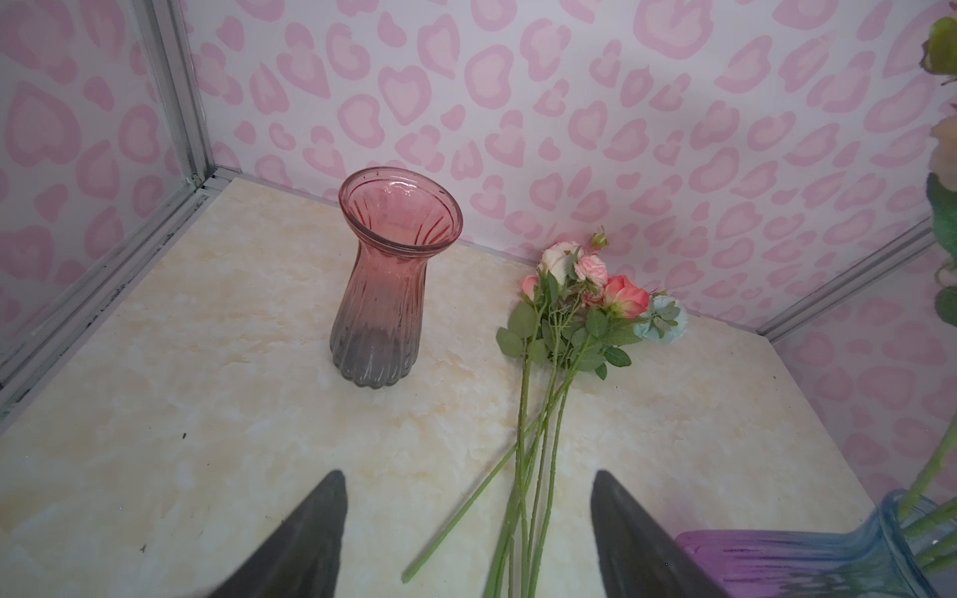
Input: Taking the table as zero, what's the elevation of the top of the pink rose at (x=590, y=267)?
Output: 3.8 in.
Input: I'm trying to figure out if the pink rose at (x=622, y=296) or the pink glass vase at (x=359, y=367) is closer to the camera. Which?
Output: The pink glass vase.
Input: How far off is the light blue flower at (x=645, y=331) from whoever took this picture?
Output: 22.9 in.
